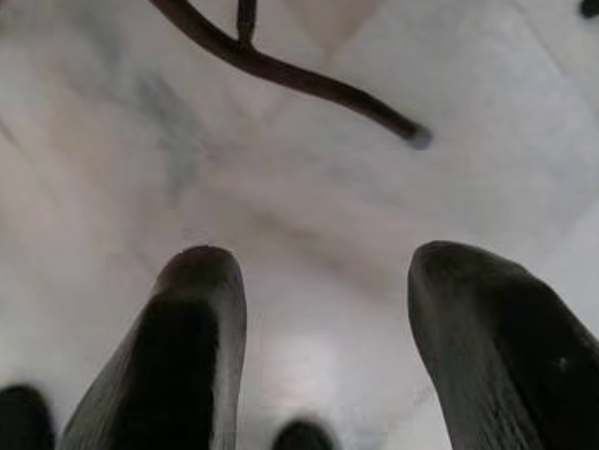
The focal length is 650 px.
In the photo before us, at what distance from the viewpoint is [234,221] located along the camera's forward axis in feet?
2.222

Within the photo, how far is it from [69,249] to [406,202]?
1.169ft

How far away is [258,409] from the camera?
2.114 ft

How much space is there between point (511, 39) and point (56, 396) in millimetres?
627

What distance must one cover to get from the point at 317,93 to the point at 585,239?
1.101 feet

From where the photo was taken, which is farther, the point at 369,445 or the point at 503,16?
the point at 503,16

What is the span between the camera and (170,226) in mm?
672

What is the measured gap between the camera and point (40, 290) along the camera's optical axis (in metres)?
0.650

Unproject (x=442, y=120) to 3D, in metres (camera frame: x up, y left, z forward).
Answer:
(0.113, -0.156, 0.718)

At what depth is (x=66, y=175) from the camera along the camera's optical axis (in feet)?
2.214

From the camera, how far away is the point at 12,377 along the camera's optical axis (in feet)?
2.076

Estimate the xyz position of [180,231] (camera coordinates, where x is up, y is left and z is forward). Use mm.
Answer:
(-7, 125, 671)

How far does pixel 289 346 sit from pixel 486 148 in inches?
11.92

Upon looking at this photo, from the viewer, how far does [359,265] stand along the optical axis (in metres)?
0.680

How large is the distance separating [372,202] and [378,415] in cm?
21.8

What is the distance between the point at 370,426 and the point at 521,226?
264 millimetres

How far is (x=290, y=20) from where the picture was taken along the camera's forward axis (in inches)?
28.68

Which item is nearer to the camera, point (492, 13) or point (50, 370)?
point (50, 370)

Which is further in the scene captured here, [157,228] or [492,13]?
[492,13]

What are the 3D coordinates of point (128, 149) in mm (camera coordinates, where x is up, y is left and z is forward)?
(80, 183, 684)

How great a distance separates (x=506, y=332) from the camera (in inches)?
2.74
